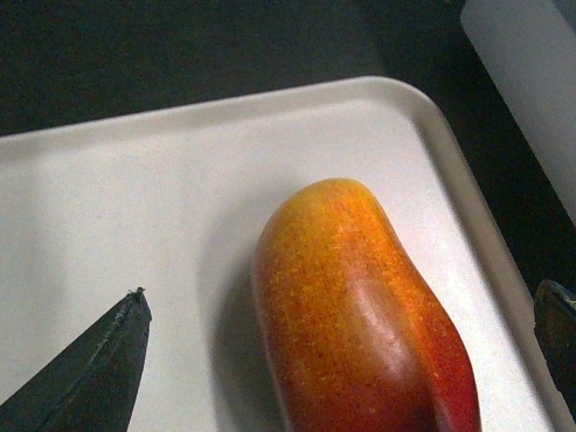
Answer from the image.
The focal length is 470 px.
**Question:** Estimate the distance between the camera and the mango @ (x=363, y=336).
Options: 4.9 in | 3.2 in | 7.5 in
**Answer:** 4.9 in

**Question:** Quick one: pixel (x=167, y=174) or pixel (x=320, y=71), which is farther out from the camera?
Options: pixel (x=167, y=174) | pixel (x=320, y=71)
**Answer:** pixel (x=320, y=71)

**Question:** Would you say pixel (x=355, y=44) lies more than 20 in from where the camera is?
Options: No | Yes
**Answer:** No

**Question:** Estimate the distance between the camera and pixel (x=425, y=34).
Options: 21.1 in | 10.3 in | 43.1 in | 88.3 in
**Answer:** 10.3 in

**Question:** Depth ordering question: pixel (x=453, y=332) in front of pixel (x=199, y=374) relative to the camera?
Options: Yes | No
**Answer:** Yes

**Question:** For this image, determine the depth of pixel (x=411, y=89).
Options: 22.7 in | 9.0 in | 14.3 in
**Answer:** 9.0 in

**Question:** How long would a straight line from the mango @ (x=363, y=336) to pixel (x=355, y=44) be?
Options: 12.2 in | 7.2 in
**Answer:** 7.2 in

